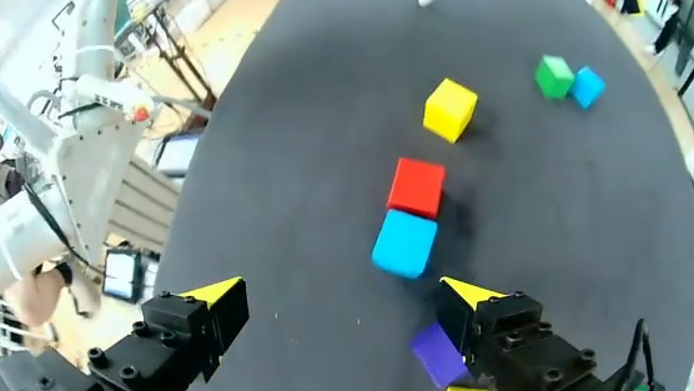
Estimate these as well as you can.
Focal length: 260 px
A curtain is raised over the photo from its bottom edge. Which of the red cube @ (417,185) or the purple cube @ (437,352) gets covered first? -> The purple cube.
When handing tools across in bottom-to-top image order, which of the purple cube @ (437,352) or the red cube @ (417,185) passes over last? -> The red cube.
